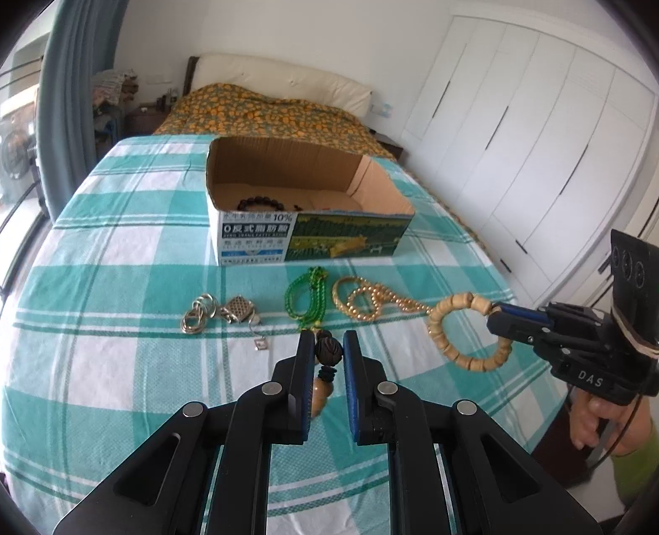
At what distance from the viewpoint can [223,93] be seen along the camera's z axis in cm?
153.9

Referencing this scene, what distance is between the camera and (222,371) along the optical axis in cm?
21.0

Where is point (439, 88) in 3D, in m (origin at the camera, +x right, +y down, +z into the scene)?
(1.188, -1.930, 2.100)

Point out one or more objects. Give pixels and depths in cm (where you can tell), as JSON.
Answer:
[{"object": "pale wooden bracelet", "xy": [463, 332]}, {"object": "cardboard box", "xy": [312, 242], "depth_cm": 32.6}]

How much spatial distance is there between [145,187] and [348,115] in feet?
7.38

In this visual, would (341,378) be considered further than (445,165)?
No

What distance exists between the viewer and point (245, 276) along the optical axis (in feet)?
0.98

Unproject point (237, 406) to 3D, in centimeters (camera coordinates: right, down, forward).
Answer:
(-2.7, 4.2, 6.6)

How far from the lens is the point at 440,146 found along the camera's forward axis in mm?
2257

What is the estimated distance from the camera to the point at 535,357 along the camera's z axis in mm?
357

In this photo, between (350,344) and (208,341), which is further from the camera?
(208,341)

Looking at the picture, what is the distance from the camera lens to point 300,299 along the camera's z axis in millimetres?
301

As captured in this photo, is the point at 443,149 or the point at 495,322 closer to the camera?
the point at 495,322

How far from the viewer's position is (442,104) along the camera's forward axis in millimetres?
2136

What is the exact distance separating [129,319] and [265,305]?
0.15m

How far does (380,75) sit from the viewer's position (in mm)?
2113

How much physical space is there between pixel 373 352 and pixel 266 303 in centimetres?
13.2

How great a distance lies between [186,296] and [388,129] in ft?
9.96
